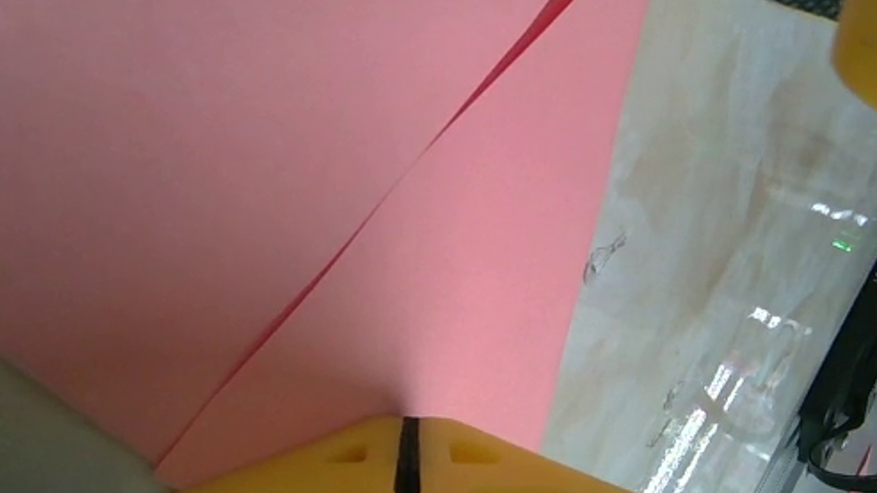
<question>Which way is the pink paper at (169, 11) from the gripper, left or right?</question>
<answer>left</answer>
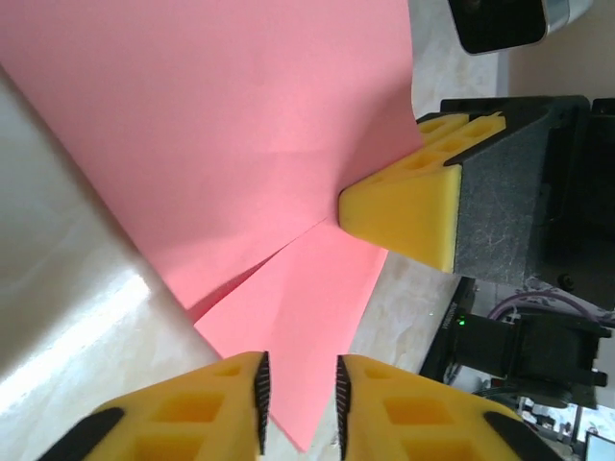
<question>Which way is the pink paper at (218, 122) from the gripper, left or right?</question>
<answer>left</answer>
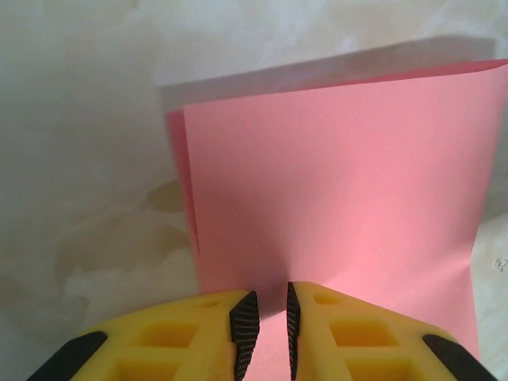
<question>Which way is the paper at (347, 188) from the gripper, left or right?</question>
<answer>right</answer>
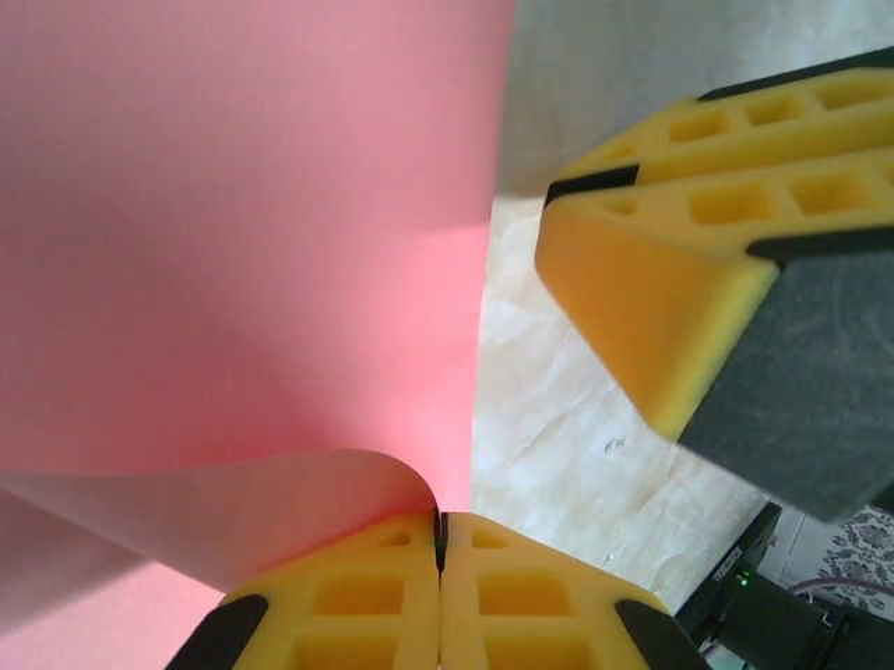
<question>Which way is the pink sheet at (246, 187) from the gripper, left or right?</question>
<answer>left</answer>
